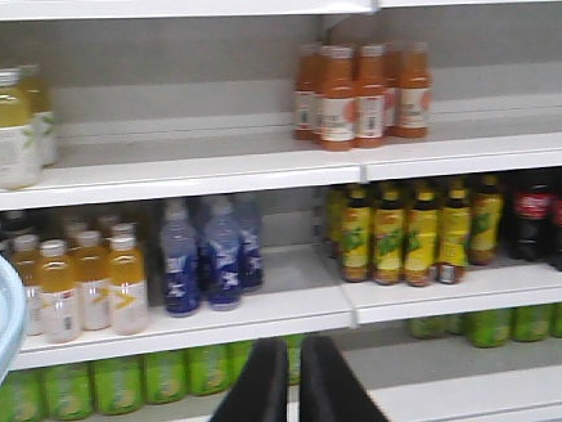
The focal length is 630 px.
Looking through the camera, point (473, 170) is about 1.21 m away.
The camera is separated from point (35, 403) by 1.30 m.
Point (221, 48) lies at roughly 1.32 m from the camera.
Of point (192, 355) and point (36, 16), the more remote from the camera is point (192, 355).
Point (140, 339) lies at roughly 1.18 m from the camera.
